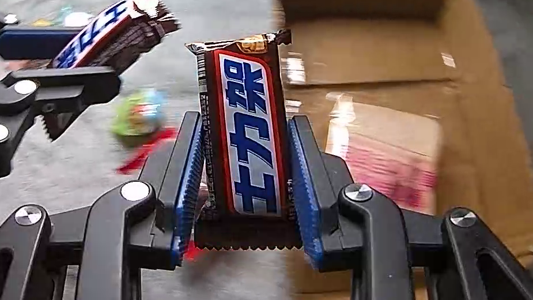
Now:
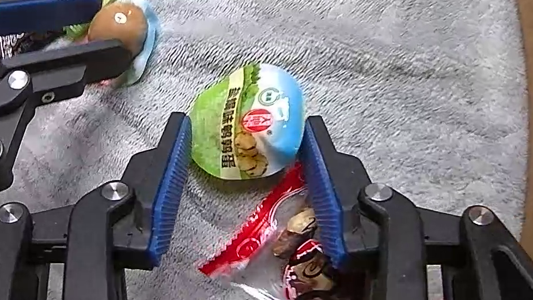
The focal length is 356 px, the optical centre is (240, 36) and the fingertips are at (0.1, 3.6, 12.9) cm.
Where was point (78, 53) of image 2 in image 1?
[77, 74]
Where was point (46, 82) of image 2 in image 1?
[48, 95]
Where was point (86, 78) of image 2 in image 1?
[82, 96]
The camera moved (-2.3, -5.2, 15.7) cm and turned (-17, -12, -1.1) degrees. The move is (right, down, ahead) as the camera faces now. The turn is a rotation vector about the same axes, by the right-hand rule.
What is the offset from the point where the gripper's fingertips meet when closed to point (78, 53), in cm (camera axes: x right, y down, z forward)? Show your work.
In image 1: (77, 74)
Lens distortion: too large to triangulate
Depth by eye ≈ 12.1 cm
Right of the camera ≈ -6.0 cm
Down from the camera ≈ 0.6 cm
Offset = (right, down, depth) - fingertips = (-6.0, 0.6, 12.1) - (0.1, 3.6, 12.9) = (-6.1, -3.0, -0.8) cm
Would closing now pinch that exact spot? no
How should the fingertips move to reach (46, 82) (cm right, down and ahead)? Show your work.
In image 1: (48, 95)
Lens distortion: too large to triangulate
Depth by eye ≈ 11.1 cm
Right of the camera ≈ -6.8 cm
Down from the camera ≈ 1.6 cm
Offset = (right, down, depth) - fingertips = (-6.8, 1.6, 11.1) - (0.1, 3.6, 12.9) = (-6.9, -2.0, -1.8) cm
Would closing now pinch that exact spot? no
